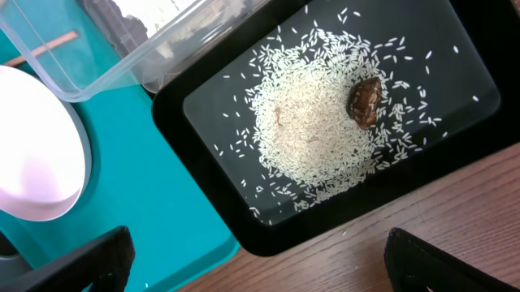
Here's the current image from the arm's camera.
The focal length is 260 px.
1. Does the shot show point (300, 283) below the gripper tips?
yes
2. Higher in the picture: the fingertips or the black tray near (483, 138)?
the black tray near (483, 138)
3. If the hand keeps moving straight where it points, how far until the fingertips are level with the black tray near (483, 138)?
~5.0 inches
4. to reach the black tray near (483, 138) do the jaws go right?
yes
